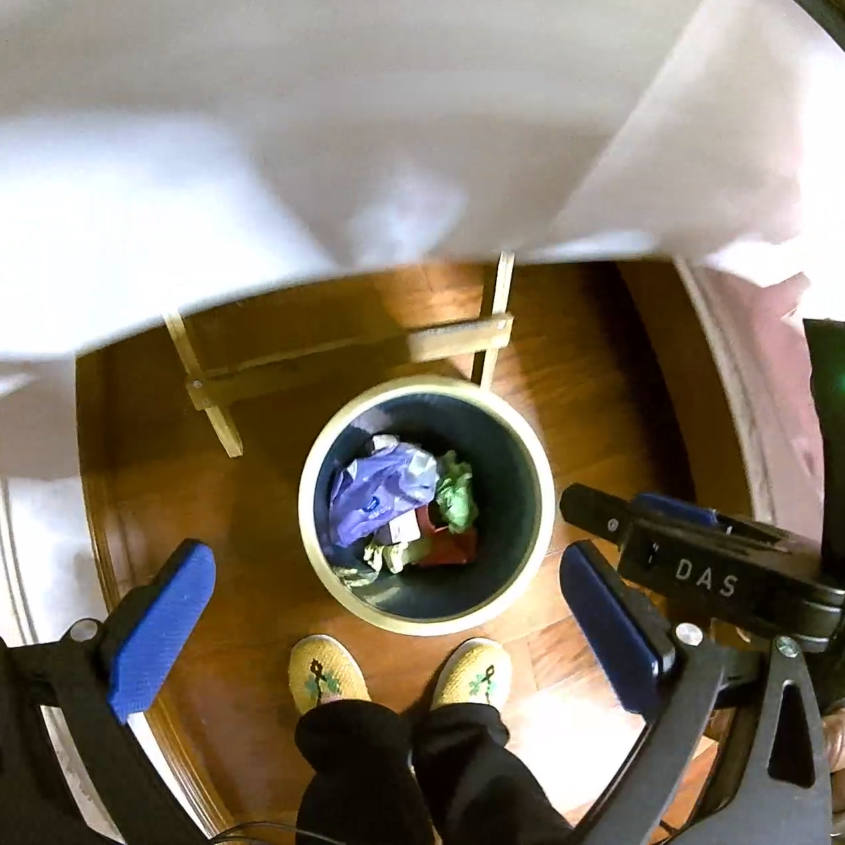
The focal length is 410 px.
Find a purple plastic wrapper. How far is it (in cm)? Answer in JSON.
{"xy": [390, 483], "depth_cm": 44.3}
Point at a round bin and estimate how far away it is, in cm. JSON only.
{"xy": [442, 414], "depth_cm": 45.1}
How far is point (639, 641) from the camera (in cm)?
6.1
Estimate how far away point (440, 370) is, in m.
0.65
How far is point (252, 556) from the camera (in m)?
0.57
